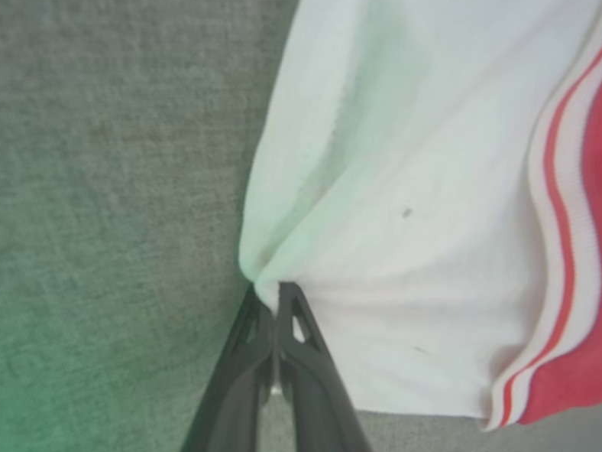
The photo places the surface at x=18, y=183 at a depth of 6.2cm.
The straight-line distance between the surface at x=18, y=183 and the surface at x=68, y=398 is 4.7cm.
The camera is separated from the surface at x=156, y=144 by 7.1cm.
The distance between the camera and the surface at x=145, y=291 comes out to 7.8cm.
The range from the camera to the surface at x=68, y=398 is 7.7cm.
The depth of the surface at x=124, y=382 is 8.1cm.
